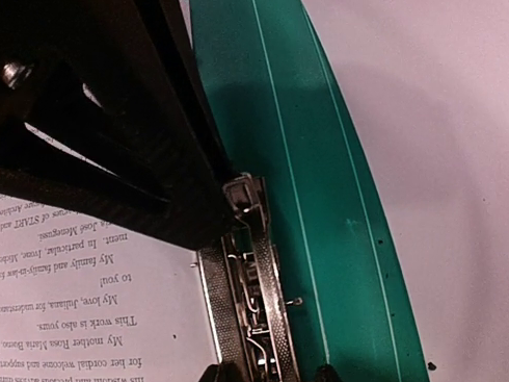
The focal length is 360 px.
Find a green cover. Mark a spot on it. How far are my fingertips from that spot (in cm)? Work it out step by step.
Where the fingertips would meet: at (271, 381), depth ≈ 9.4 cm
Green cover: at (285, 124), depth ≈ 11.8 cm
Forward = object depth - fingertip depth = 11.8 - 9.4 = 2.4 cm
Right of the fingertips ≈ 0.5 cm
Down from the fingertips ≈ -7.7 cm
Distance = √(forward² + right² + down²) = √(2.4² + 0.5² + (-7.7)²) = 8.1 cm
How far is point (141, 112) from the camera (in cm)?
6.5
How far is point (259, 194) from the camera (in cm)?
10.7
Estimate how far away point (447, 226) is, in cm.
10.4
